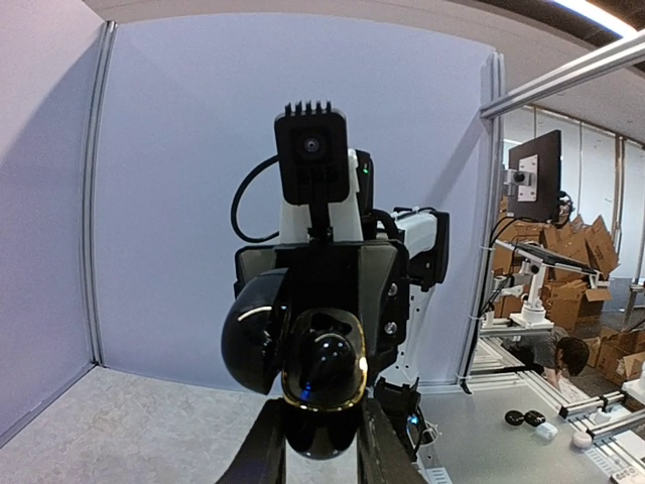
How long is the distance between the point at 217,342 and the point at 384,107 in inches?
27.69

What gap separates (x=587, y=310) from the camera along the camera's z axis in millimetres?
3227

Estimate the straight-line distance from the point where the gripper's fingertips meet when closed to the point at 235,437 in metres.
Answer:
0.625

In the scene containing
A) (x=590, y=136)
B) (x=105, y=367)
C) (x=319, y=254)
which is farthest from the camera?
(x=590, y=136)

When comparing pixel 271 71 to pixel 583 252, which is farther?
pixel 583 252

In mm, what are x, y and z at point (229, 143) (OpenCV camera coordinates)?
(-211, -218, 761)

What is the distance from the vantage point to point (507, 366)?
3.057 feet

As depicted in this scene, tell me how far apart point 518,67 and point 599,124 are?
2.351 m

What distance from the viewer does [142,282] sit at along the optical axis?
79.3cm

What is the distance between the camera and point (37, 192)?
0.566 m

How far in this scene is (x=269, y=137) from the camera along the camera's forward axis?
760mm

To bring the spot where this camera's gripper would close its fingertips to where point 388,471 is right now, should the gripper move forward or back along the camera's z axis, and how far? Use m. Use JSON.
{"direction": "back", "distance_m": 0.033}

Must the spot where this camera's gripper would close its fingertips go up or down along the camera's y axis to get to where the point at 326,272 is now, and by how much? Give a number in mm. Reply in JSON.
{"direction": "up", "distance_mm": 34}

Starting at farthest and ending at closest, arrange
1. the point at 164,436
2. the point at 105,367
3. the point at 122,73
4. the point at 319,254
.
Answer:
1. the point at 105,367
2. the point at 122,73
3. the point at 164,436
4. the point at 319,254

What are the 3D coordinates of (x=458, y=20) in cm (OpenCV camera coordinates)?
(113.6, -178.2, 228.1)

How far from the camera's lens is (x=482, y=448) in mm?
562

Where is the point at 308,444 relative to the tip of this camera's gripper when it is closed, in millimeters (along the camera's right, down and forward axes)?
(-3, 2, -13)

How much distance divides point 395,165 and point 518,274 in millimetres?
485

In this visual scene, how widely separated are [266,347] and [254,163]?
0.723m

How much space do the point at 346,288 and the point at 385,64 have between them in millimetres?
727

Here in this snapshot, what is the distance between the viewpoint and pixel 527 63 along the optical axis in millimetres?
2351

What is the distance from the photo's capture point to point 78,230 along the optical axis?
73.6cm

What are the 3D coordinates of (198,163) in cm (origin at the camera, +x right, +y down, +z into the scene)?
(-28.7, -17.4, 76.4)

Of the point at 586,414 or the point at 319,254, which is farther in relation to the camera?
the point at 586,414

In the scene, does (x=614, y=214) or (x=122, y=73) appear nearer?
(x=122, y=73)

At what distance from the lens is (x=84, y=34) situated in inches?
23.96

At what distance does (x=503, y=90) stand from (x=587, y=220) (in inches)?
164.39
